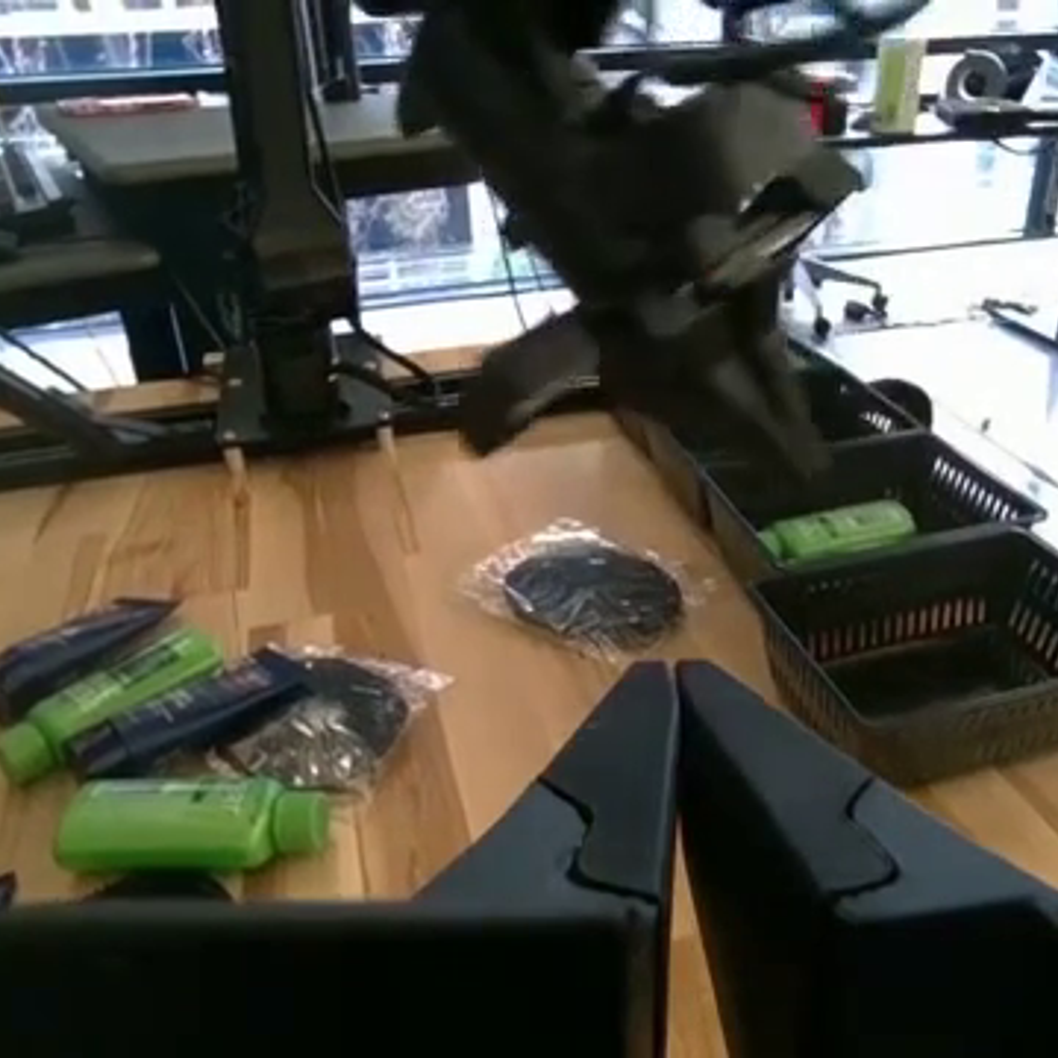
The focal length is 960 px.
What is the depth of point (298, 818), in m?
0.370
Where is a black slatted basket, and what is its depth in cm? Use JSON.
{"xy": [965, 659], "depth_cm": 47.4}
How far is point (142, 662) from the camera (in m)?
0.445
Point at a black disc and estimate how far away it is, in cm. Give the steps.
Pixel: (592, 592)
Opposite edges: (513, 573), (680, 617)
Size in pixels = √((680 − 513)² + (617 − 573)²) = 173 px
Real size ≈ 9.9 cm
Distance from the camera = focal length × real size / size in pixels = 960 × 9.9 / 173 = 54.9 cm
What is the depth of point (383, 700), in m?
0.442
